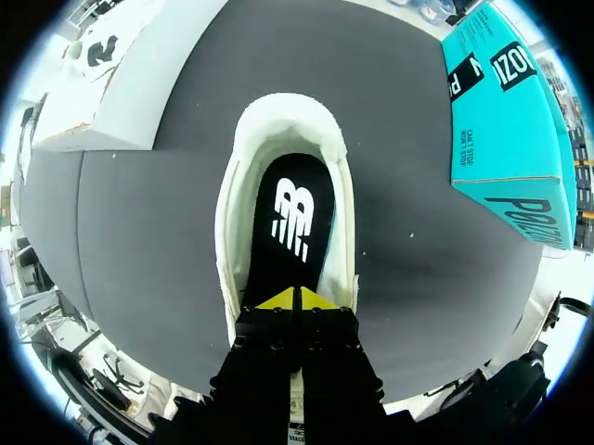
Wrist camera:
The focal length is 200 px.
Not the pixel distance, the real one: how far is pixel (323, 241) from the black logo-printed insole at pixel (289, 227)? Answer in a sentence. Answer: The black logo-printed insole at pixel (289, 227) lies at a distance from pixel (323, 241) of about 2.6 centimetres.
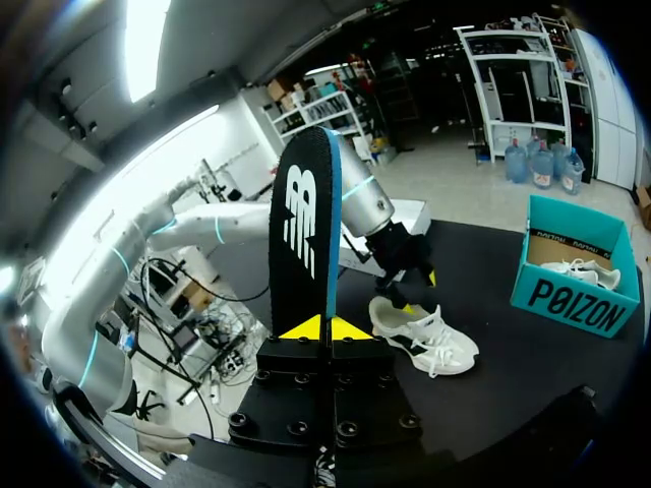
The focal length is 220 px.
Not the pixel distance, the real one: how far is pixel (441, 169) from pixel (466, 115)? Answer in a sentence. Answer: Pixel (466, 115) lies at a distance from pixel (441, 169) of about 282.7 centimetres.
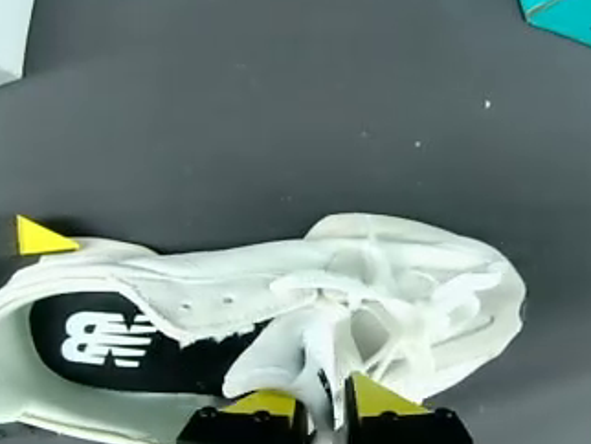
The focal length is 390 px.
Not the pixel distance, the real one: how far is pixel (494, 261) from pixel (509, 217)? Answer in a sentence. Answer: Pixel (509, 217) lies at a distance from pixel (494, 261) of about 7.7 centimetres.
